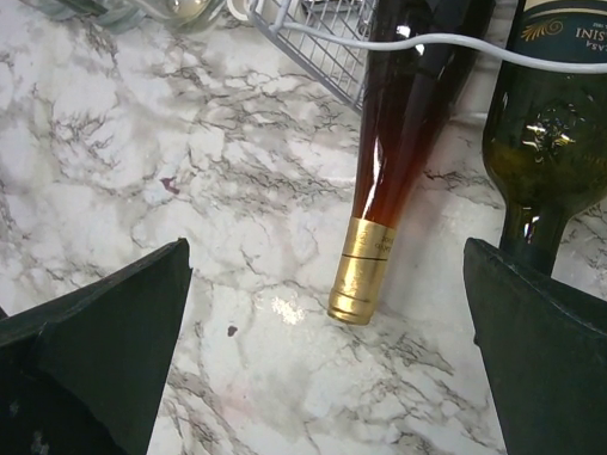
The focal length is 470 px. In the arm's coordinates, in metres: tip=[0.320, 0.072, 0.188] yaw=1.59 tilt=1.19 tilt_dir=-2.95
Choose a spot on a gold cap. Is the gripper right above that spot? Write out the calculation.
Gold cap: pixel (369, 240)
Where the gripper would land: (445, 288)
Offset right in the picture ≈ -0.031 m
Offset up in the picture ≈ 0.027 m
Picture right, in the arm's axes = (cos(yaw), sin(yaw)) = (cos(1.59), sin(1.59)) = (-0.019, 1.000)
Picture up, in the arm's axes = (-sin(yaw), cos(yaw)) = (-1.000, -0.019)
Move = offset right * picture right + offset up * picture up = -0.031 * (-0.019, 1.000) + 0.027 * (-1.000, -0.019) = (-0.026, -0.032) m
New position = tip + move = (0.320, 0.072) + (-0.026, -0.032) = (0.294, 0.040) m
Length of the move = sqrt((-0.026)^2 + (-0.032)^2) = 0.041 m
Lined up (within 0.02 m)? 0.041 >= 0.02, so no
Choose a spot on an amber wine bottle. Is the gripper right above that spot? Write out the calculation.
Amber wine bottle: pixel (415, 85)
Where the gripper would land: (445, 288)
Offset right in the picture ≈ 0.006 m (as if seen from straight overhead; perspective puts the point's pixel left of the landing spot)
Offset up in the picture ≈ 0.112 m
Picture right, in the arm's axes = (cos(yaw), sin(yaw)) = (cos(1.59), sin(1.59)) = (-0.019, 1.000)
Picture up, in the arm's axes = (-sin(yaw), cos(yaw)) = (-1.000, -0.019)
Move = offset right * picture right + offset up * picture up = 0.006 * (-0.019, 1.000) + 0.112 * (-1.000, -0.019) = (-0.112, 0.004) m
New position = tip + move = (0.320, 0.072) + (-0.112, 0.004) = (0.208, 0.076) m
Length of the move = sqrt((-0.112)^2 + 0.004^2) = 0.112 m
Lined up (within 0.02 m)? 0.112 >= 0.02, so no
